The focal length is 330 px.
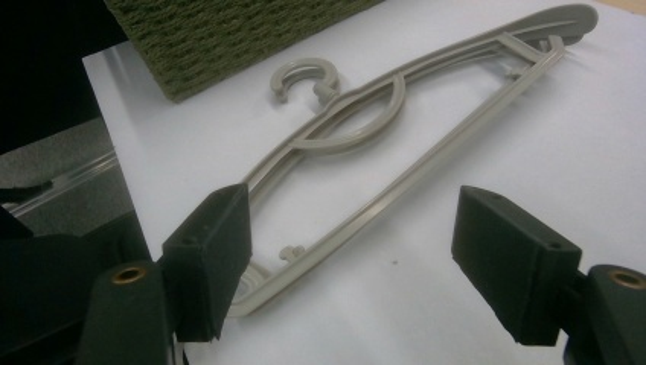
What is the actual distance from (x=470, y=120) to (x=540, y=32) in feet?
0.446

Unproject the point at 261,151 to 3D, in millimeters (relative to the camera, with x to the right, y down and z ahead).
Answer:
(-54, -27, 293)

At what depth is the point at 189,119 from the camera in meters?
0.333

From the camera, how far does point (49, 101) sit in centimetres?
111.9

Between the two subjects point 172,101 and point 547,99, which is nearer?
point 547,99

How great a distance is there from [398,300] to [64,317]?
253mm

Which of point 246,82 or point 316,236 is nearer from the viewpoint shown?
point 316,236

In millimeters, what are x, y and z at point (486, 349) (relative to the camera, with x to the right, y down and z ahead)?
(90, 92, 180)

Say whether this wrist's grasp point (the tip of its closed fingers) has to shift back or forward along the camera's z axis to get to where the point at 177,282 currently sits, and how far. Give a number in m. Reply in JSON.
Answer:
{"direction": "back", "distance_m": 0.044}

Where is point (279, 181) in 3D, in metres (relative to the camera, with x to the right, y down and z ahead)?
(-0.035, 0.000, 0.270)

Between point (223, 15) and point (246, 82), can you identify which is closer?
point (223, 15)

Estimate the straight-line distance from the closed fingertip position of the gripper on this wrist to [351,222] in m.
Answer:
0.103

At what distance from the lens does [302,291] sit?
0.704 feet

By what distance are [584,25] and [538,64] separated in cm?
7.8

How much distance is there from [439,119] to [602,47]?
18.0 cm

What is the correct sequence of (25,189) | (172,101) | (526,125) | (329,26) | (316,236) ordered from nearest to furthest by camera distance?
(316,236), (526,125), (172,101), (329,26), (25,189)

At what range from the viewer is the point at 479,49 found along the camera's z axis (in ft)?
1.020

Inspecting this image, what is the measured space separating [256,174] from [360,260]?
10.1cm

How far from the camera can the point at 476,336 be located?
7.27 inches

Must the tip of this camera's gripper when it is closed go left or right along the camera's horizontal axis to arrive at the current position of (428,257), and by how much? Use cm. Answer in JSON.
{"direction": "right", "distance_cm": 6.1}

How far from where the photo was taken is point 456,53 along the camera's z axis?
0.307 metres

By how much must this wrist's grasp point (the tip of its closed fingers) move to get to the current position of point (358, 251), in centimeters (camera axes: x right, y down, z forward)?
(1.6, 4.1, 11.3)

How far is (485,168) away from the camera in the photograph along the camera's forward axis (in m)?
0.250

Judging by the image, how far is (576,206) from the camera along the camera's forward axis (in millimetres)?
222

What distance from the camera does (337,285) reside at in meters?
0.214

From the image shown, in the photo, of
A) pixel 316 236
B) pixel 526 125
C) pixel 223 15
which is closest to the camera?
pixel 316 236

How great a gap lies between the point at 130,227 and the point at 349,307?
0.278m
